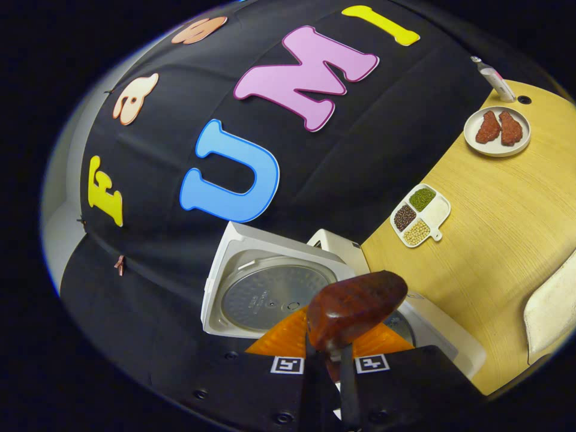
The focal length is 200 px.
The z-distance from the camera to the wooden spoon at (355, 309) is 7 centimeters.
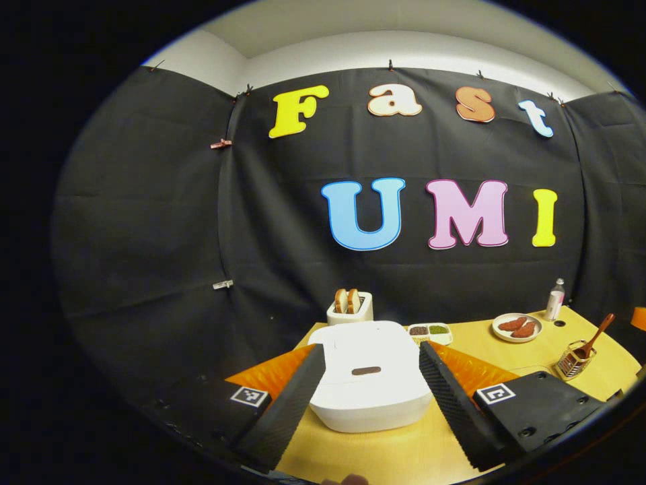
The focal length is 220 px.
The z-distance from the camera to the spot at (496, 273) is 64 centimeters.
